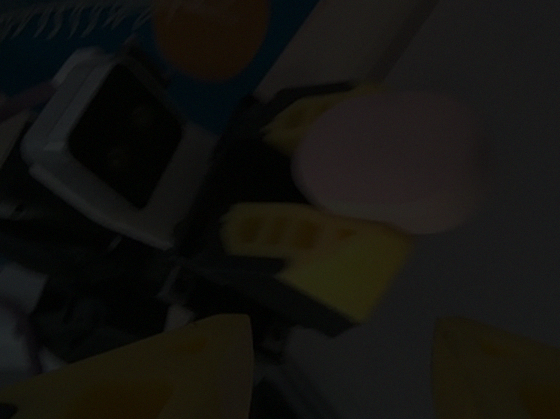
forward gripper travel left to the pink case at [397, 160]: 3 inches
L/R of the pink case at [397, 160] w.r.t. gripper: right
